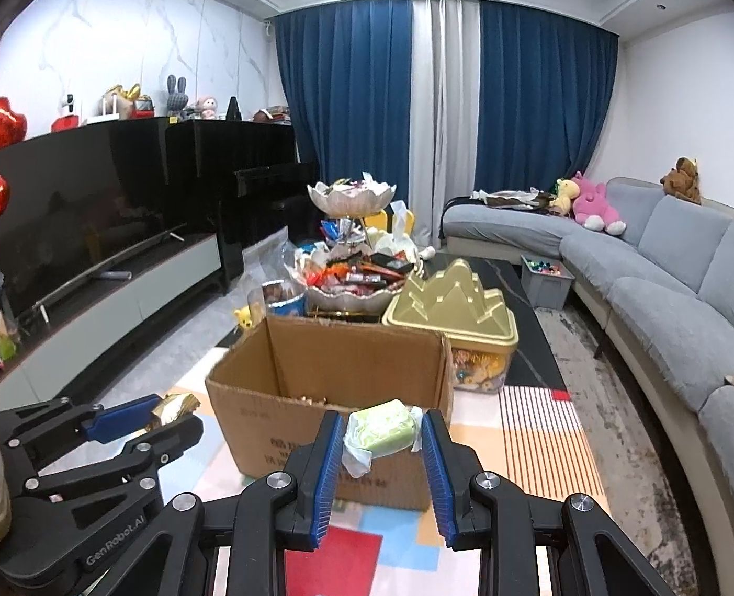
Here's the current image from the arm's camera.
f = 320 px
the depth at the spot at (419, 402) in feet? Answer: 1.3 ft
What distance separates the spot at (512, 203) from the spot at (419, 402) in feet? Answer: 6.4 ft
the depth at the spot at (512, 203) in feet? Answer: 6.3 ft
How much larger is the depth of the spot at (625, 130) than that of the spot at (221, 473) in feet? Answer: 5.0 ft
From the camera, how far is the spot at (578, 436) in feet? Answer: 1.2 ft
What's the range from the camera to the spot at (501, 187) in feet? Answer: 8.0 ft
Is the spot at (422, 242) in excess of 3.8 ft from the lens? Answer: yes
distance from the spot at (625, 130) to the spot at (221, 473) in feet? Answer: 11.0 ft
